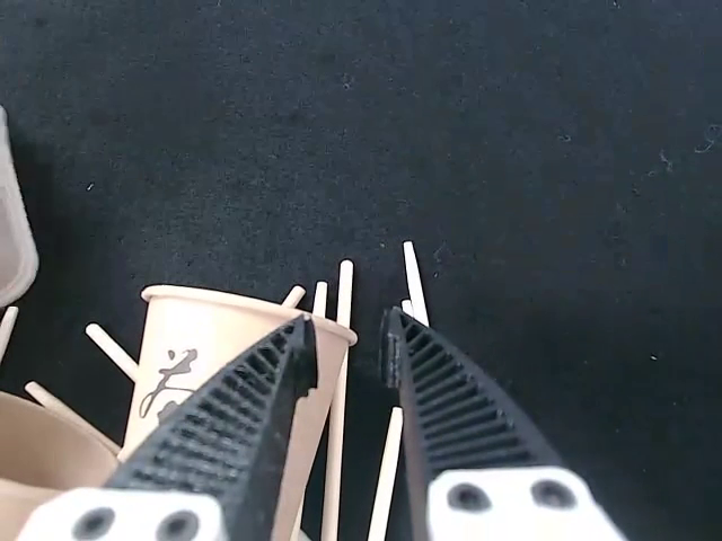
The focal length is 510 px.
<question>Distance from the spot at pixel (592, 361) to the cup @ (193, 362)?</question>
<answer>~154 mm.</answer>
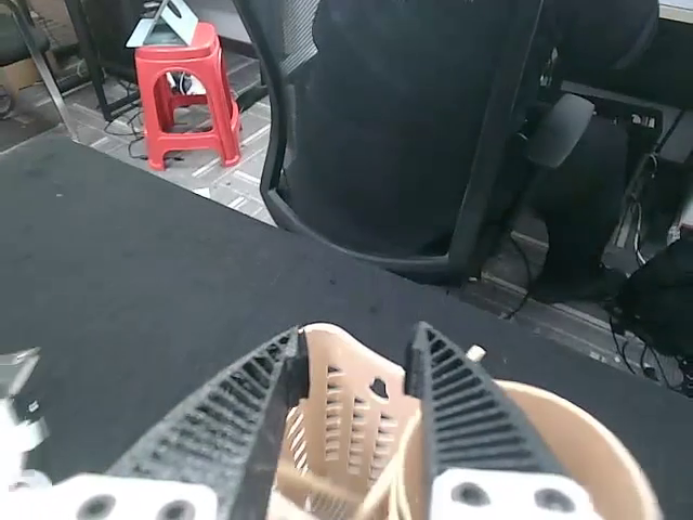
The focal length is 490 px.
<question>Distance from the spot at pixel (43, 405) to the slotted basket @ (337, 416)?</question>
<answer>~226 mm.</answer>
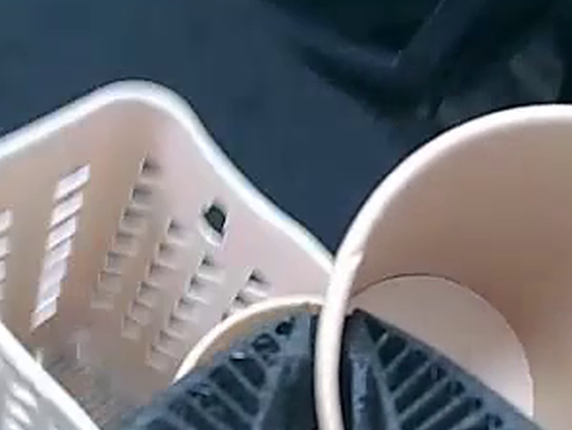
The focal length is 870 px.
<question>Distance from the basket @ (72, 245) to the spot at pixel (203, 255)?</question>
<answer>~42 mm.</answer>
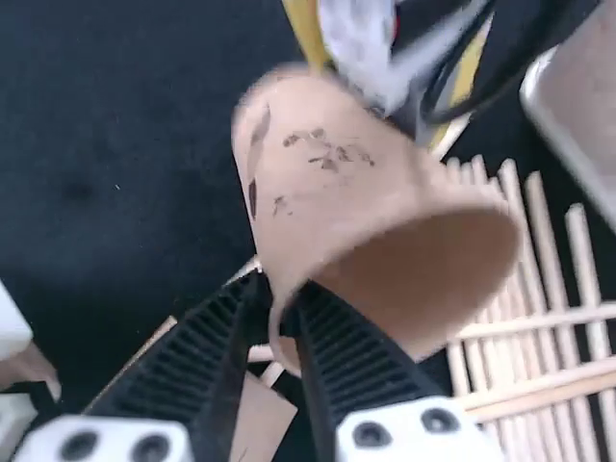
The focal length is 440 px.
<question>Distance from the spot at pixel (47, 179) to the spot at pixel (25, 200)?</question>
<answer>~13 mm.</answer>
